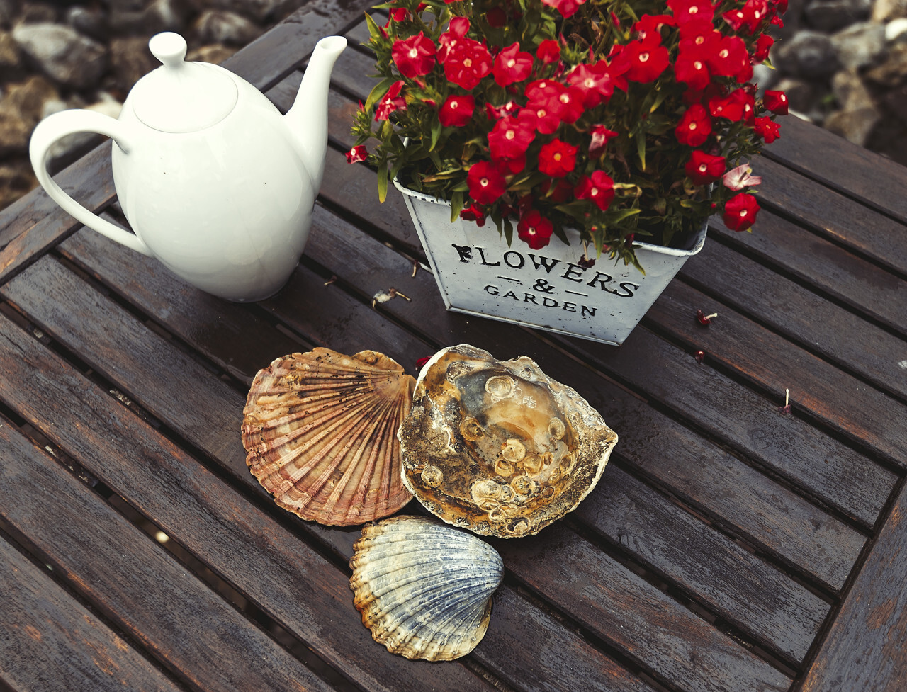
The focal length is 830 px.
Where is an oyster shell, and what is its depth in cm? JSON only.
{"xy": [499, 443], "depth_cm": 51.7}
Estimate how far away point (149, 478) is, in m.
0.541
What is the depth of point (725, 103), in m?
0.414
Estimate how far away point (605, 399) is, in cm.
56.3
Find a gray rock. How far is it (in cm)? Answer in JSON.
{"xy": [62, 54], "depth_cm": 103.9}
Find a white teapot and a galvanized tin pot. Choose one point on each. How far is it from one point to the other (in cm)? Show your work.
White teapot: pixel (207, 168), depth ~ 47.6 cm
Galvanized tin pot: pixel (541, 275), depth ~ 51.9 cm
Gap across the image ~ 20.4 cm
Depth gap = 51.9 - 47.6 = 4.3 cm
Distance = sqrt(gap across the image**2 + depth gap**2) = sqrt(20.4**2 + 4.3**2) = 20.8 cm
